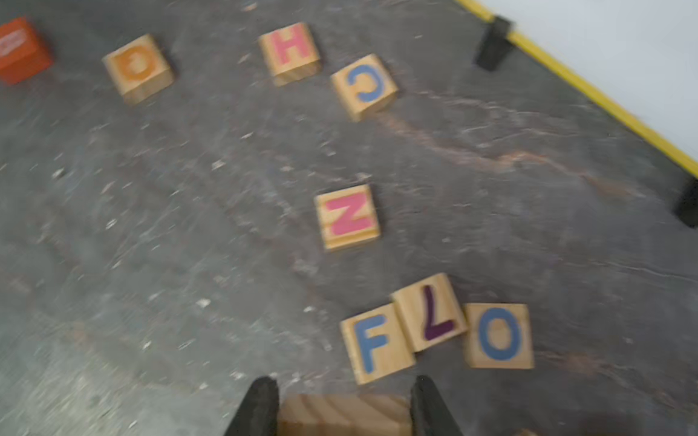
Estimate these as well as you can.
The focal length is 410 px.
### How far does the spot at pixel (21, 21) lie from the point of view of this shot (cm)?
About 25.1 cm

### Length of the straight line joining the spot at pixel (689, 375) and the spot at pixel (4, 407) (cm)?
About 36.0 cm

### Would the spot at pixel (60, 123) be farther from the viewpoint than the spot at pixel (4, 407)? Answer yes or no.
Yes

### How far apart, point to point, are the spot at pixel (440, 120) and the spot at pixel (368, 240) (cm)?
About 9.1 cm

